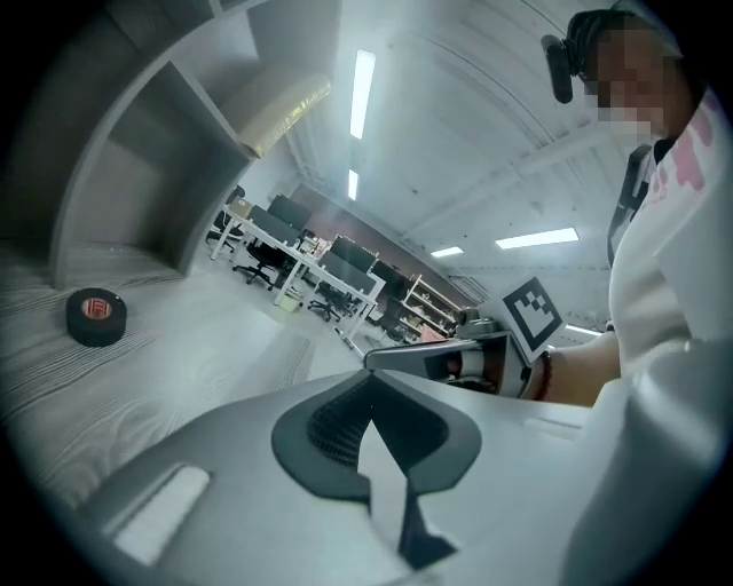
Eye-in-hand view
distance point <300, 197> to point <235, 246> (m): 2.40
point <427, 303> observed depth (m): 4.76
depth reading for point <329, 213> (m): 4.57
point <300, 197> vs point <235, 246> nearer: point <235, 246>
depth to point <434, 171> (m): 2.19
